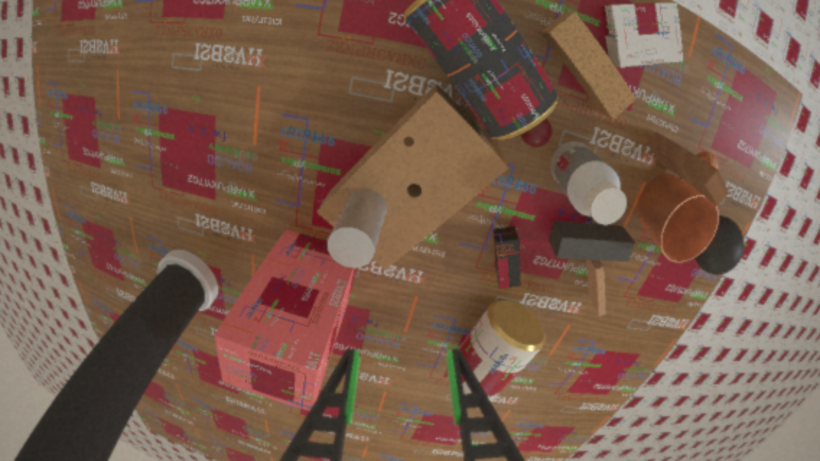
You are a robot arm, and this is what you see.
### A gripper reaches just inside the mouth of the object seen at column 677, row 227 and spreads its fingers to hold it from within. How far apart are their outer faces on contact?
7.0 centimetres

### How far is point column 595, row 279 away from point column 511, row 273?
9.1 centimetres

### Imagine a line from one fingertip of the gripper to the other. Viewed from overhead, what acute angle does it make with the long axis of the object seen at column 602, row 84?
45 degrees

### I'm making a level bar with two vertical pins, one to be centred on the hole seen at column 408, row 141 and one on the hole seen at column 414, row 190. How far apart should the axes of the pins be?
4.2 centimetres

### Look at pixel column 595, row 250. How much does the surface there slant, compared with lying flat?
0 degrees

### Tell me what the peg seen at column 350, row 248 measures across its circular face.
3.3 centimetres

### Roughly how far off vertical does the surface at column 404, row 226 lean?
90 degrees

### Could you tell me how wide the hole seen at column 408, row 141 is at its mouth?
0.8 centimetres

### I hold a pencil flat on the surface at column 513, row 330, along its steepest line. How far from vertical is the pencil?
1 degree

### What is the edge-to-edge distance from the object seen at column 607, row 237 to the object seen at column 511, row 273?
3.5 centimetres

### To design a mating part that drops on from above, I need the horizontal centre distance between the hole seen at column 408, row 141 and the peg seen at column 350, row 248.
6.8 centimetres

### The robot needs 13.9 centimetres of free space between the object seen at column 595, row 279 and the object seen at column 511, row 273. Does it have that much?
nope

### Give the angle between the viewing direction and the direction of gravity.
30 degrees

